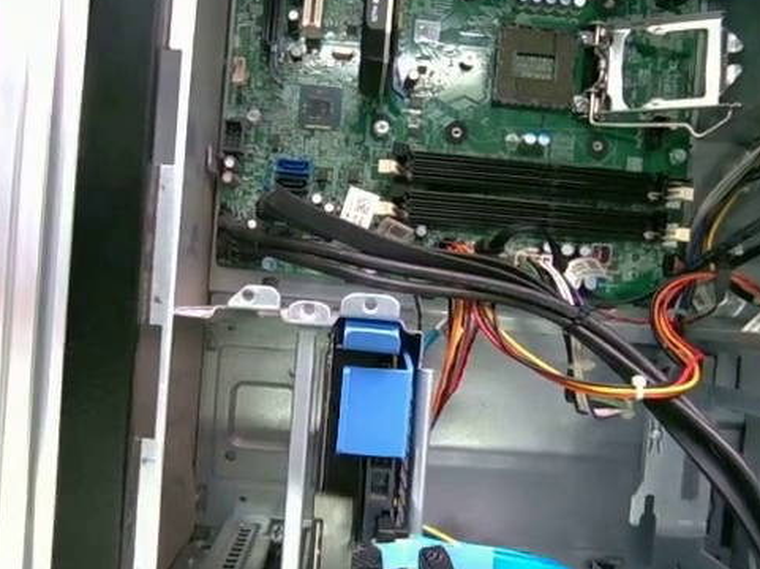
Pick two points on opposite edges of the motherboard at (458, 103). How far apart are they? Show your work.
True size ~ 23.1 cm
Edge pixels: (227, 86), (673, 120)
Size in the image = sqrt((673 - 227)**2 + (120 - 86)**2) = 447 px
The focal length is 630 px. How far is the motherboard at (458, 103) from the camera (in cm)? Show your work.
Depth = focal length * true size / size in the image = 630 * 23.1 / 447 = 32.6 cm
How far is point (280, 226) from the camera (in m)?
0.315
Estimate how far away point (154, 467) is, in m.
0.176
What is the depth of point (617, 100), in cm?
31.9
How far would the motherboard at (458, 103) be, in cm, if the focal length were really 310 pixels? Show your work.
Depth = focal length * true size / size in the image = 310 * 23.1 / 447 = 16.0 cm
